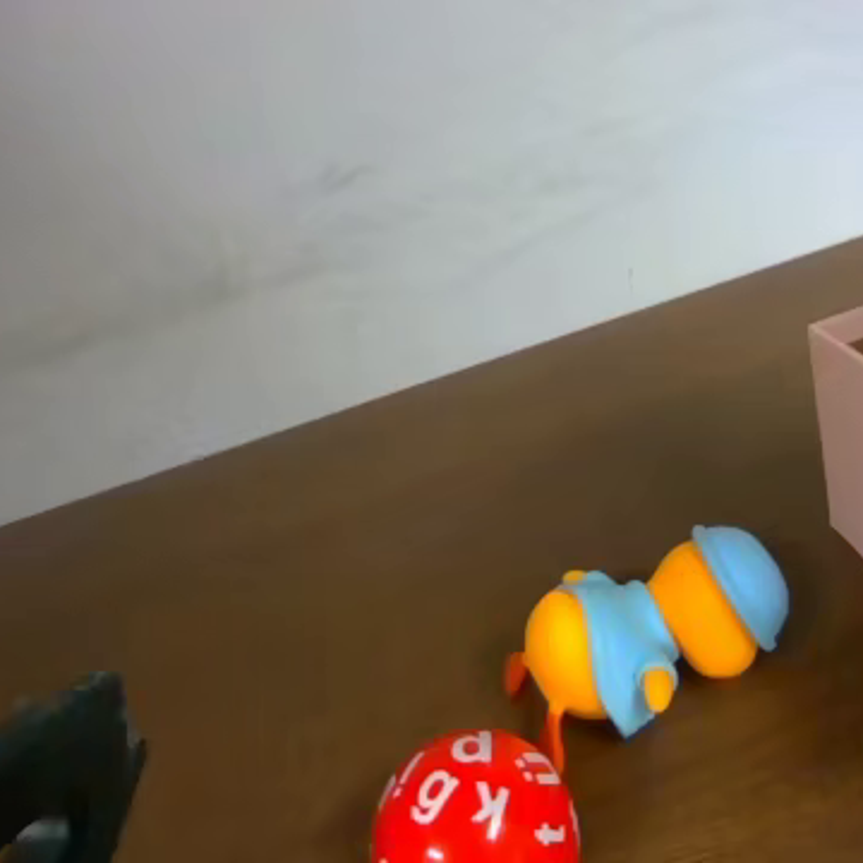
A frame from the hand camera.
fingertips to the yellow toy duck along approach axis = 15.5 cm
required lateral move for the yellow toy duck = Right
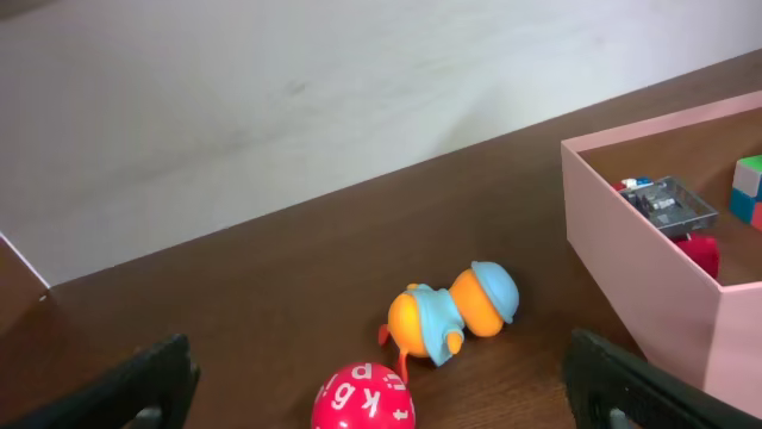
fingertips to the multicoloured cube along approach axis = 22.1 cm
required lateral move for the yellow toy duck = Right
